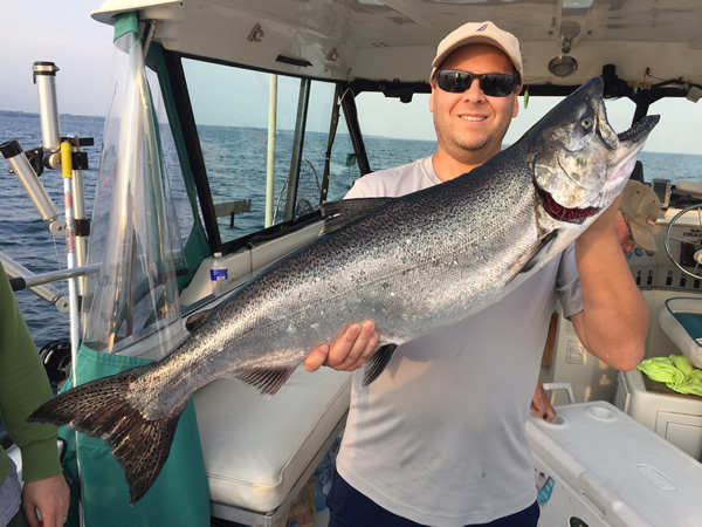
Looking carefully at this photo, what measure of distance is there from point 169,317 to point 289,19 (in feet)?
10.7

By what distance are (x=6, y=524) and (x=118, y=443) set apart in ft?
1.42

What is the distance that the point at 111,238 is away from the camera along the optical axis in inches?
110

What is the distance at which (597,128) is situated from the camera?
1498 mm

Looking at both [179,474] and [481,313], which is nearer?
[481,313]

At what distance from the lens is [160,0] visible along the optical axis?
2.84 metres

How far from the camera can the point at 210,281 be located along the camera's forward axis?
430cm

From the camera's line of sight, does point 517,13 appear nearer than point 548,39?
Yes

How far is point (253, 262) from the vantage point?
4.99 m

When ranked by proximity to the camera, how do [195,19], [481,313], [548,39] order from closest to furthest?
[481,313] → [195,19] → [548,39]

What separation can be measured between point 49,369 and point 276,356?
2170mm

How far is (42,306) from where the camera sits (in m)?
11.5

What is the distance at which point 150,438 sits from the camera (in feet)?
6.05

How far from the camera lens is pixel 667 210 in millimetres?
5012

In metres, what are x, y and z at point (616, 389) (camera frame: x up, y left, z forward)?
(-1.10, -2.32, 4.33)

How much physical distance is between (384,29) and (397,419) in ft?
17.4

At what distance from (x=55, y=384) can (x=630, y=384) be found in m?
4.17

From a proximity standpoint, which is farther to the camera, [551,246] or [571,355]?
[571,355]

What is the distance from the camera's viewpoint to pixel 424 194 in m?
1.72

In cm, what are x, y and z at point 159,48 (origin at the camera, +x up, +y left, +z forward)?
(167, 148, 384)

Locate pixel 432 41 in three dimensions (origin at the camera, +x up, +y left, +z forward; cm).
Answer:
(290, -106, 647)

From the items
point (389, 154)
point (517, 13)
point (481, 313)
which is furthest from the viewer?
point (389, 154)

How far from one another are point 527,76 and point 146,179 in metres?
5.46
